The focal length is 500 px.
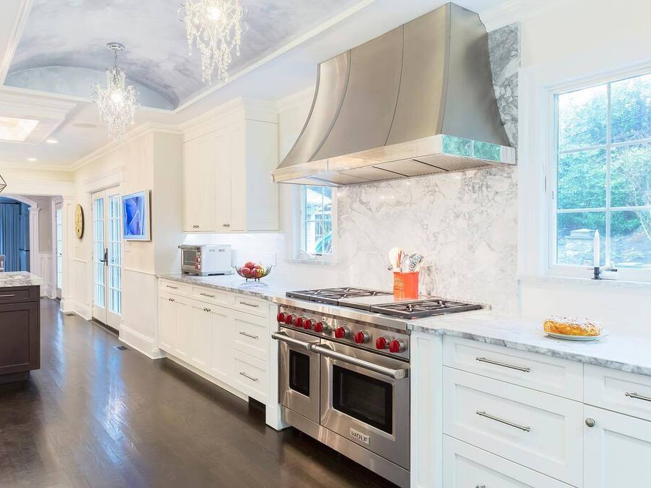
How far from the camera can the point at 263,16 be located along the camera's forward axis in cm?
340

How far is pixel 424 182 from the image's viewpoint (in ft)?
10.5

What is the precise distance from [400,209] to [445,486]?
170 cm

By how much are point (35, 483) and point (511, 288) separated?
274cm

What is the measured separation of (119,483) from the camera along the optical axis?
8.78 ft

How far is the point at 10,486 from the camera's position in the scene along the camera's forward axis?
8.66 feet

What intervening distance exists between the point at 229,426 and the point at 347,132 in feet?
6.96

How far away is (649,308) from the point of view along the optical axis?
2.17m

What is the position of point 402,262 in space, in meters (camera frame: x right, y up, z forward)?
(0.49, -0.12, 3.22)

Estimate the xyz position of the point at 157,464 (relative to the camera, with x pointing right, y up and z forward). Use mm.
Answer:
(-967, -1265, 2897)

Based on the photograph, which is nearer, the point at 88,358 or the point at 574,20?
the point at 574,20

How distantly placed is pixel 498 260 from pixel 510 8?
1329 millimetres

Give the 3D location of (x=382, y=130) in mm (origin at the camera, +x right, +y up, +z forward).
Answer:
(312, 626, 2784)

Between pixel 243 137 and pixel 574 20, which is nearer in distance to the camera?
pixel 574 20

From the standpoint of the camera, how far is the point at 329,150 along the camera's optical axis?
310 centimetres

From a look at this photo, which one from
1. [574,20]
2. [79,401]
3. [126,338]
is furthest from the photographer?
[126,338]

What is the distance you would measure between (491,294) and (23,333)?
162 inches

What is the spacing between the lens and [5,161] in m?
8.02

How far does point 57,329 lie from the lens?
23.2 ft

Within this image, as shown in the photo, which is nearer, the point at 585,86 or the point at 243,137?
the point at 585,86

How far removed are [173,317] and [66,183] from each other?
4.98 meters

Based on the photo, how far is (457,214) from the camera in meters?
2.98

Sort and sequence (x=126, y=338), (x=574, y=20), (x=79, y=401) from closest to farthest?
1. (x=574, y=20)
2. (x=79, y=401)
3. (x=126, y=338)
